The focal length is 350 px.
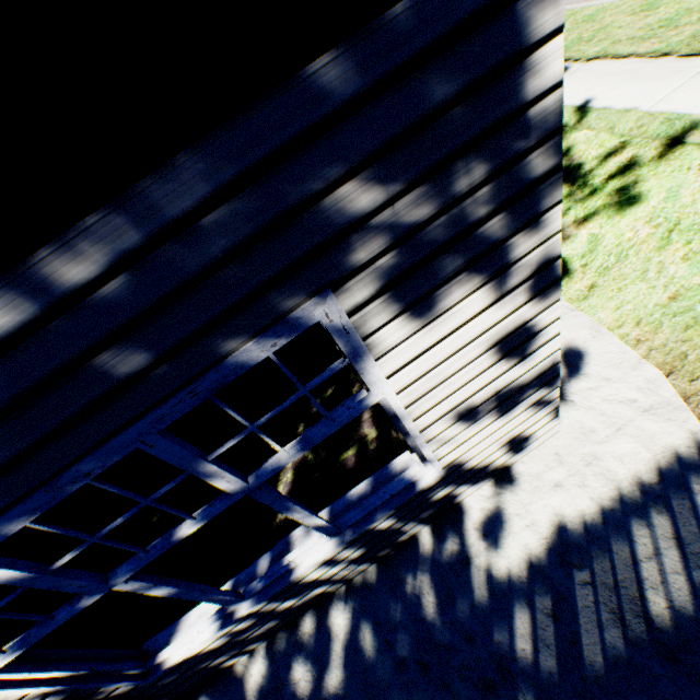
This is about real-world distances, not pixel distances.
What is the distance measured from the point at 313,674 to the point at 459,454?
233cm

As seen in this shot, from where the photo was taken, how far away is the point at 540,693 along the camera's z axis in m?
2.43

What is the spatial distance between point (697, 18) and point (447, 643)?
8.26 meters

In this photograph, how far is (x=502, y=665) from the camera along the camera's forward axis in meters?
2.60

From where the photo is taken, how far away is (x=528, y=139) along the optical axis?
140 cm

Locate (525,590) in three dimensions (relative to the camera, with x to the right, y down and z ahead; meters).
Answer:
(1.40, 1.92, 2.80)

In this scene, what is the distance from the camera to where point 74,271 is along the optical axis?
1022 millimetres

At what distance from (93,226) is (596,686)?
12.4ft

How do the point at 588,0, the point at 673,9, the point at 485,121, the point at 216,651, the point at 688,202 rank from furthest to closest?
1. the point at 588,0
2. the point at 673,9
3. the point at 688,202
4. the point at 216,651
5. the point at 485,121

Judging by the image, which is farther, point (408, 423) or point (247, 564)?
point (247, 564)

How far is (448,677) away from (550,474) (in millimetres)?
1824

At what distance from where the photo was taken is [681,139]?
3680mm

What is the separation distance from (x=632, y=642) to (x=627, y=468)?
124cm

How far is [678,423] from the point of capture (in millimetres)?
3043

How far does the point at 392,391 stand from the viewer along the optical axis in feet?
6.35

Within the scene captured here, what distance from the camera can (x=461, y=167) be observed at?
1.35 m

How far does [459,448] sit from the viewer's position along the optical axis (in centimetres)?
272

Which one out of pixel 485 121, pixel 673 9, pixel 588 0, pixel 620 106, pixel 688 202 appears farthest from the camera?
pixel 588 0

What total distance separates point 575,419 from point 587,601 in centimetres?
150

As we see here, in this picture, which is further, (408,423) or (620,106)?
(620,106)

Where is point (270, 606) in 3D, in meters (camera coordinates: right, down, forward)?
(-0.67, 2.16, 2.95)

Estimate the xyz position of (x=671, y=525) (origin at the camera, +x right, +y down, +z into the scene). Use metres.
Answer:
(2.45, 1.34, 2.68)

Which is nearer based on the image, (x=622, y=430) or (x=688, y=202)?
(x=622, y=430)
